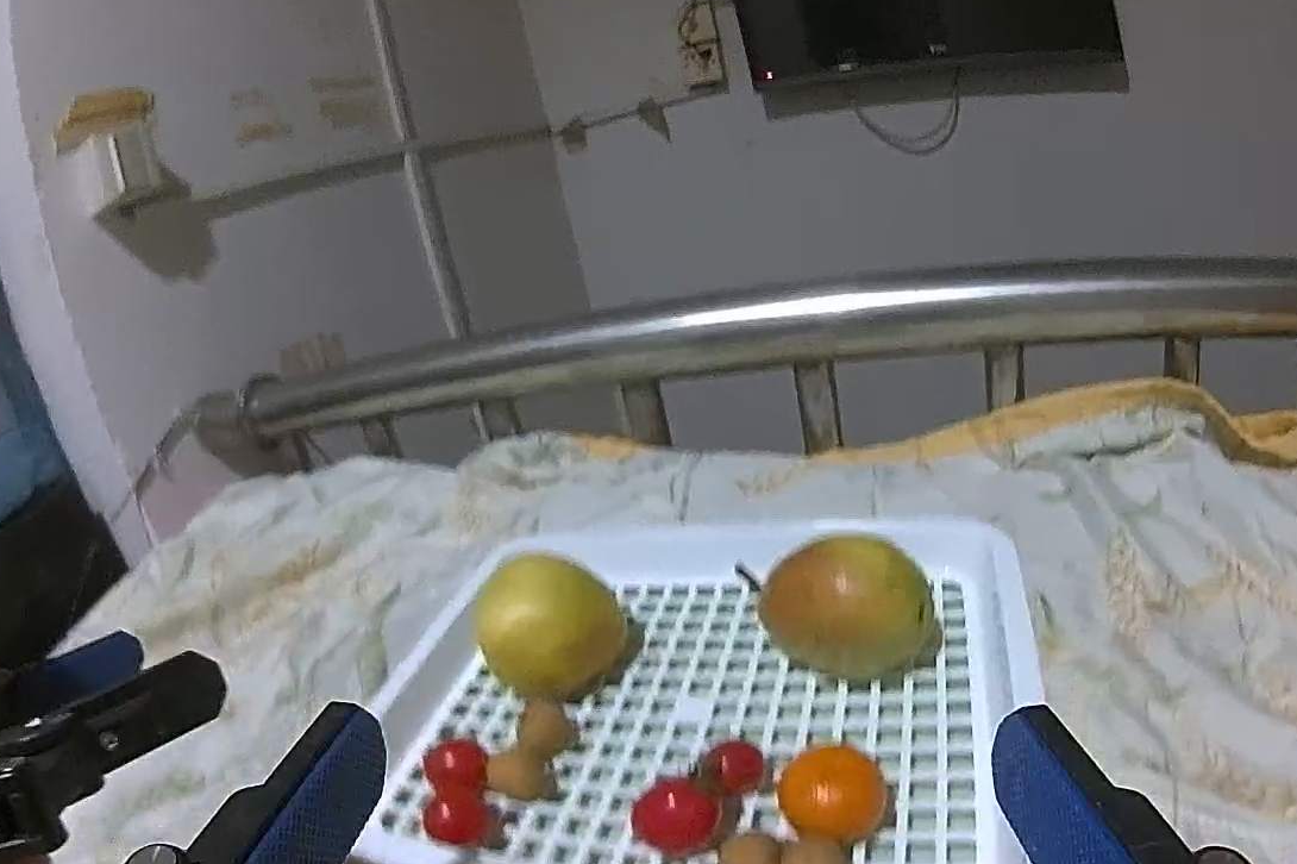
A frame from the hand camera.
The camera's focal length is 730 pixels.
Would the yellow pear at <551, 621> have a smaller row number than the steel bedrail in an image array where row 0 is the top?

No

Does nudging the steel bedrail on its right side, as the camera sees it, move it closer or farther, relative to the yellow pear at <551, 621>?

Closer

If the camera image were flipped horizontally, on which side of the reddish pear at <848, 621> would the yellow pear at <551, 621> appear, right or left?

Right

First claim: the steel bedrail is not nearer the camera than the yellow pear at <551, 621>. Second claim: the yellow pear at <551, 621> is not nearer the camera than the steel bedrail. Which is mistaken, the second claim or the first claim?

The second claim

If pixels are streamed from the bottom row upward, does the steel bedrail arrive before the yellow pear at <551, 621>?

No

